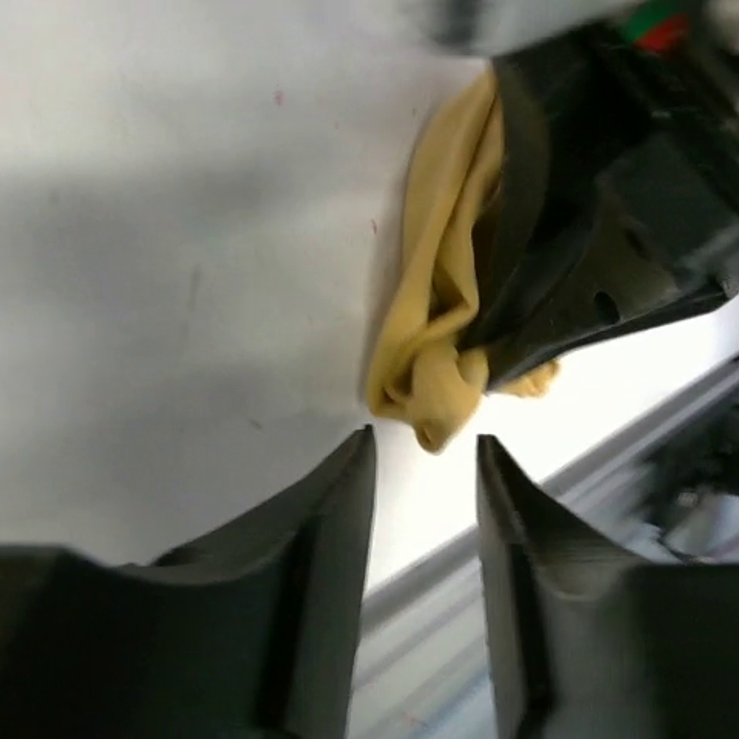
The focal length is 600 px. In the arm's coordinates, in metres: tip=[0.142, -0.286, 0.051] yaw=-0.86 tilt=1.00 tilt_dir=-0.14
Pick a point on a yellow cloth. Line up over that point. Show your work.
Yellow cloth: pixel (425, 384)
Spot straight below the gripper: (321, 406)
Offset right in the picture ≈ 0.019 m
Offset up in the picture ≈ 0.007 m
Picture right, in the arm's axes = (cos(yaw), sin(yaw)) = (cos(-0.86), sin(-0.86)) = (0.652, -0.758)
Picture up, in the arm's axes = (-sin(yaw), cos(yaw)) = (0.758, 0.652)
Move = offset right × picture right + offset up × picture up = 0.019 × (0.652, -0.758) + 0.007 × (0.758, 0.652) = (0.018, -0.010) m
New position = tip + move = (0.142, -0.286) + (0.018, -0.010) = (0.160, -0.296) m
Distance to move = √(0.018² + (-0.010)²) = 0.021 m
Lined up before moving (within 0.02 m)? 0.021 ≥ 0.02, so no
